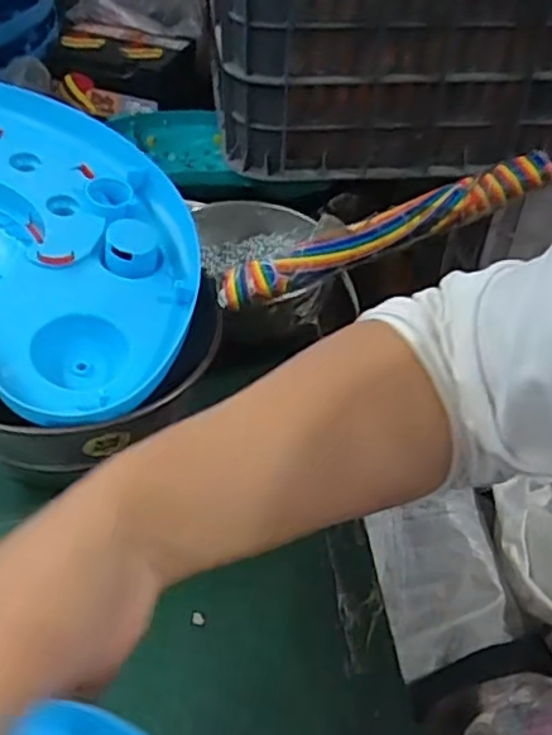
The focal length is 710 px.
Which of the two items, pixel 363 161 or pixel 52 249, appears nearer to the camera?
pixel 52 249

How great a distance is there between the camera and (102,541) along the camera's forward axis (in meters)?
0.24

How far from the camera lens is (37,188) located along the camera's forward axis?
488 millimetres

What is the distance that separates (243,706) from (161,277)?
0.853 feet

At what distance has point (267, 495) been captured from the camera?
305 millimetres

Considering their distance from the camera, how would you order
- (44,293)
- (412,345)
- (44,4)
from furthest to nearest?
(44,4)
(44,293)
(412,345)

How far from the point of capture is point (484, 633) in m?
0.65

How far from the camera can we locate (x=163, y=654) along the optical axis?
37.7 cm

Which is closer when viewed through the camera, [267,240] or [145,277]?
[145,277]

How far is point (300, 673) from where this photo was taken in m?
0.38

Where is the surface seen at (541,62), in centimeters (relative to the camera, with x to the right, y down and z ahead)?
(21.7, -24.9, 59.1)

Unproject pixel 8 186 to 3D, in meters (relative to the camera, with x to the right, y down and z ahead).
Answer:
(-0.182, -0.123, 0.486)

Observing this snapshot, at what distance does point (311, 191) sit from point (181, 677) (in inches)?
18.01

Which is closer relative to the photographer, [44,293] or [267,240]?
[44,293]

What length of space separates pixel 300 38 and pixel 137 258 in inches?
9.83

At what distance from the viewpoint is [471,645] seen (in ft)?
2.13

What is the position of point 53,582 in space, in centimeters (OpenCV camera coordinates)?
(-7.0, 6.8, 22.2)

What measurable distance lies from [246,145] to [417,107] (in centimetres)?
15.1

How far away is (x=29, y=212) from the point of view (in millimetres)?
485

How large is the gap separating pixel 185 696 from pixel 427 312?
9.14 inches

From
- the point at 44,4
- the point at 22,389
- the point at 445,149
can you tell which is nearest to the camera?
the point at 22,389

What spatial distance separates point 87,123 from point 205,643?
14.33 inches

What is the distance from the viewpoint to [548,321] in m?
0.28
